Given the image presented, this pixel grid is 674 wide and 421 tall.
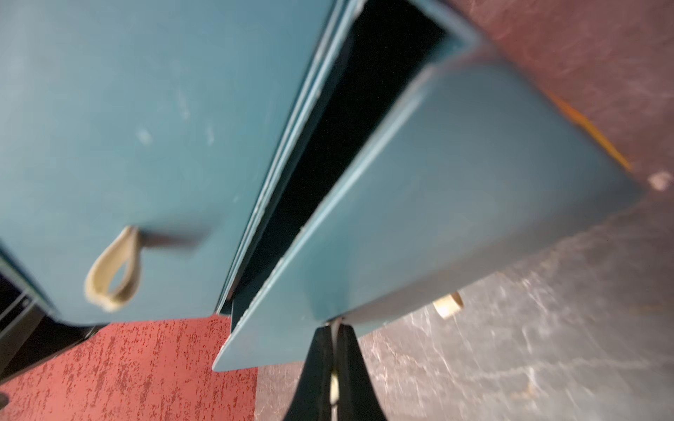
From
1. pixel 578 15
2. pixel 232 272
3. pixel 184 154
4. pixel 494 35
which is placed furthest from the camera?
pixel 494 35

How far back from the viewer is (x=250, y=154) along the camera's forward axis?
0.204 ft

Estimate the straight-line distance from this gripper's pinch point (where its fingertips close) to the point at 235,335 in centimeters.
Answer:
4.5

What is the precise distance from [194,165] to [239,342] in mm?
86

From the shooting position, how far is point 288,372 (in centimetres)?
42.3

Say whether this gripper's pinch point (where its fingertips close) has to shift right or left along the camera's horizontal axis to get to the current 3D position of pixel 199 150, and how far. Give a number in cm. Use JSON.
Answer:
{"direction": "left", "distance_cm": 3.3}

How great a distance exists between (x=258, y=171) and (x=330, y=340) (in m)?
0.063

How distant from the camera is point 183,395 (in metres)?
0.541

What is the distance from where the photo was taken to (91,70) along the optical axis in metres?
0.043

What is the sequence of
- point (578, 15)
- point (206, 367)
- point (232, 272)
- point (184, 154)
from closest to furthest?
point (184, 154)
point (232, 272)
point (578, 15)
point (206, 367)

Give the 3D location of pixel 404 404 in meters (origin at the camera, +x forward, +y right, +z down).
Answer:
(0.199, 0.061, 0.157)

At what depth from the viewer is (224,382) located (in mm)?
585

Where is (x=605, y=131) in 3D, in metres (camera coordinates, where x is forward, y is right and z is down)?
(0.120, 0.139, -0.035)

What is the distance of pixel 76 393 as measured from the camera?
0.464 m

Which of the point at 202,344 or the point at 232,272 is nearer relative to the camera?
the point at 232,272

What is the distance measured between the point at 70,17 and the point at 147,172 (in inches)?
1.23

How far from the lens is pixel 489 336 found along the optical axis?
0.499 ft

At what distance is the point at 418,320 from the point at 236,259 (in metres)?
0.164

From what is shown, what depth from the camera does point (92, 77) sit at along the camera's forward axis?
43mm

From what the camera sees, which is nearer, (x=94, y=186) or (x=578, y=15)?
(x=94, y=186)

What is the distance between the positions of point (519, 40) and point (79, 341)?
1.213ft

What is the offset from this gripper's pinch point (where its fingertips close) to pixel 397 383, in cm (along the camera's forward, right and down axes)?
(11.3, 5.7, 9.6)

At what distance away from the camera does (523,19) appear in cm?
16.2

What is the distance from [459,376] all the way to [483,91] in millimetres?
192

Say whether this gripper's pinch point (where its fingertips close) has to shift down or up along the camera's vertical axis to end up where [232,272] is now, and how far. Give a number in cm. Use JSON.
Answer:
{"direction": "up", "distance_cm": 2.0}

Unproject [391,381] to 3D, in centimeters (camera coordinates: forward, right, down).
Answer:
(21.5, 5.4, 14.9)

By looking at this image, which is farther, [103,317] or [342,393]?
[103,317]
